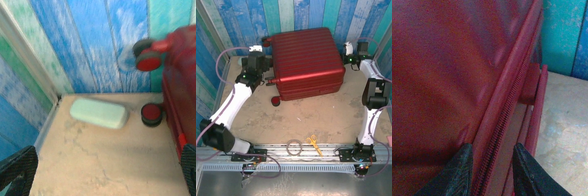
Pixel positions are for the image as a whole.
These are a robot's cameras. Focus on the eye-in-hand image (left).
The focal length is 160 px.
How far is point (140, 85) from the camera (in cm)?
53.9
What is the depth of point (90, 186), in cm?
37.7
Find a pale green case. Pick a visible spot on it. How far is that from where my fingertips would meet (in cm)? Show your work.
Where the fingertips would meet: pixel (108, 153), depth ≈ 9.5 cm
Pale green case: pixel (99, 113), depth ≈ 46.3 cm
Ahead = object depth - fingertip depth = 46.3 - 9.5 = 36.8 cm
Right of the fingertips ≈ -2.6 cm
Down from the fingertips ≈ 1.0 cm
Total distance = √(ahead² + right² + down²) = √(36.8² + (-2.6)² + 1.0²) = 36.9 cm
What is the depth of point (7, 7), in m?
0.41
